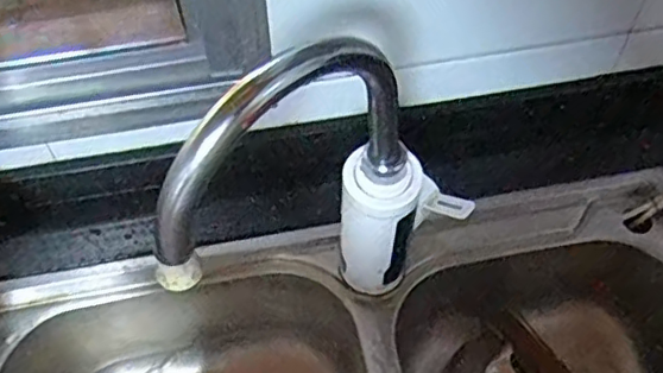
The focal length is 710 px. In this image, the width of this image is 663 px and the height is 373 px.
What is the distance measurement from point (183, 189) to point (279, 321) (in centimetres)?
43.1

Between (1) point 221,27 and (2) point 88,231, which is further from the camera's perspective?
(2) point 88,231

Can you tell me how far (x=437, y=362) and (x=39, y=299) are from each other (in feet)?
1.430

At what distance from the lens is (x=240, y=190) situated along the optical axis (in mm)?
748

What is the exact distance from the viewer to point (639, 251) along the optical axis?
736 millimetres

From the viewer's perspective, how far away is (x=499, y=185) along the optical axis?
79.3 centimetres

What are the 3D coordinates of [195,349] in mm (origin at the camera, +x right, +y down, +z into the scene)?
(-159, 191, 827)

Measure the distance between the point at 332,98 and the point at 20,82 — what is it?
30.1 cm

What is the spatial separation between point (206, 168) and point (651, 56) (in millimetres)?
610

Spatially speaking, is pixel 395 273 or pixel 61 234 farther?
pixel 61 234

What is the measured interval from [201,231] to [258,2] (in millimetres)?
258

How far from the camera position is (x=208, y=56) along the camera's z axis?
2.121 feet

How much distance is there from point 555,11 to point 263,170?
37.1 cm

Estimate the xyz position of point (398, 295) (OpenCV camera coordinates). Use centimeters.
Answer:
(6.6, 10.7, 69.6)

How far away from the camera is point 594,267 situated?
74.2 cm

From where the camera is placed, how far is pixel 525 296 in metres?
0.786

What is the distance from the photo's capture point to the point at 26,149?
0.698 meters

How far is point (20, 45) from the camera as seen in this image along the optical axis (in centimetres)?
78.0

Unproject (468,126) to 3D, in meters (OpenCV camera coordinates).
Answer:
(0.149, -0.065, 0.767)

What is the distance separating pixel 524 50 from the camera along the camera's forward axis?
83.6 cm
